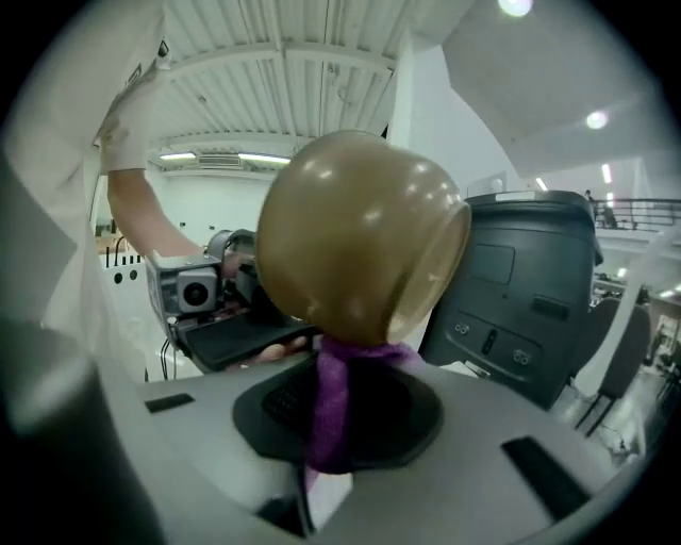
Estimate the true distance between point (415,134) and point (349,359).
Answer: Around 73.8cm, point to point.
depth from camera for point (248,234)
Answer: Roughly 14.6cm from the viewpoint.
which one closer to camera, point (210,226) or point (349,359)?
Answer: It's point (349,359).
